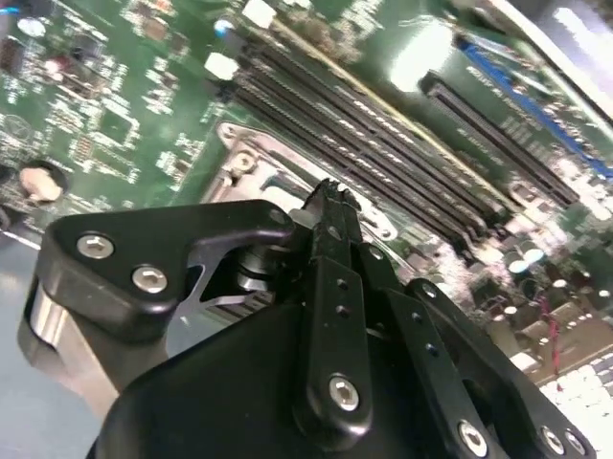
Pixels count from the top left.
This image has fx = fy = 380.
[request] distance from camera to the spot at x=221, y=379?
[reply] The spot at x=221, y=379 sits about 0.063 meters away.
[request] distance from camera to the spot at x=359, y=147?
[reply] The spot at x=359, y=147 sits about 0.171 meters away.
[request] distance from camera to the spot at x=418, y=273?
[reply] The spot at x=418, y=273 sits about 0.213 meters away.
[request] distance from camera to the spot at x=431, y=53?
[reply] The spot at x=431, y=53 sits about 0.149 meters away.
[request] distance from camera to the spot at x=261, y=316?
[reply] The spot at x=261, y=316 sits about 0.080 meters away.
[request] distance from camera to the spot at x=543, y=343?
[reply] The spot at x=543, y=343 sits about 0.216 meters away.
